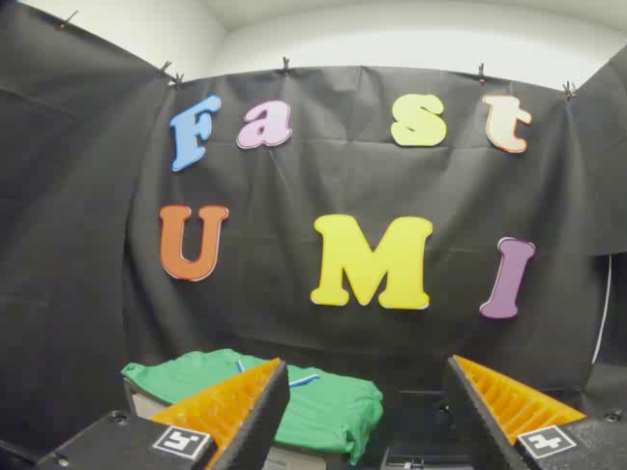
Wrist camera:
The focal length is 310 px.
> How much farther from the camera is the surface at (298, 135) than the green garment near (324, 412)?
The surface at (298, 135) sits 648 mm further back.
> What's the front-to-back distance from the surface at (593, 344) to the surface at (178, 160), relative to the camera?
Roughly 519 mm farther from the camera.
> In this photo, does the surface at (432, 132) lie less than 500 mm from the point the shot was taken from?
Nope
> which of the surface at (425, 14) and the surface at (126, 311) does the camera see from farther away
The more distant is the surface at (425, 14).
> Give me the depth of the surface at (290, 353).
956 mm or so.
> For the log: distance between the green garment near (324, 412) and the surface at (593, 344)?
Close to 885 mm.
